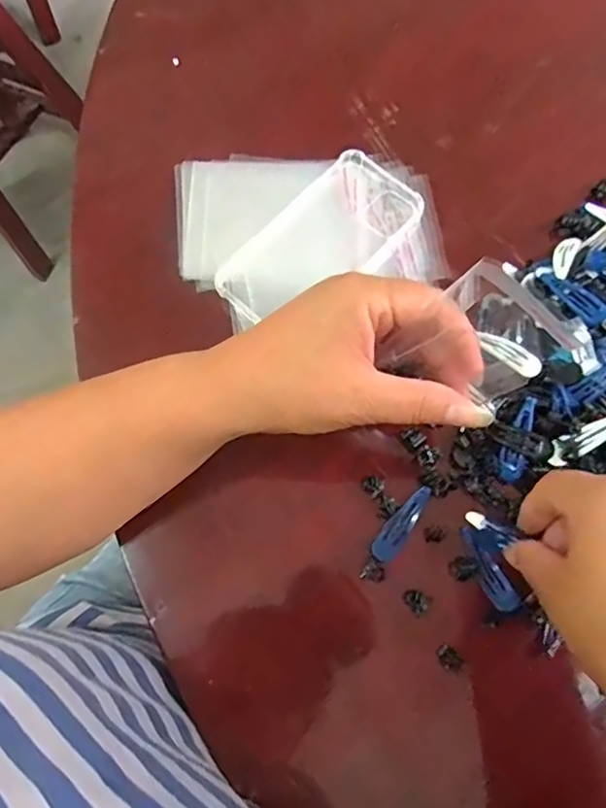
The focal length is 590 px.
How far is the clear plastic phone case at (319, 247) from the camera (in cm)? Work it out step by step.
Endpoints: (217, 271), (424, 212)
Real span ≈ 13.6 cm
Apparent span = √((424 - 217)² + (271 - 212)²) = 215 px
Depth = focal length · real span / apparent span = 590 · 13.6 / 215 = 37.3 cm
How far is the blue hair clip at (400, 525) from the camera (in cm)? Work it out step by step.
Endpoints: (427, 486), (376, 562)
Real span ≈ 4.9 cm
Apparent span = √((427 - 376)² + (562 - 486)²) = 92 px
Depth = focal length · real span / apparent span = 590 · 4.9 / 92 = 31.4 cm
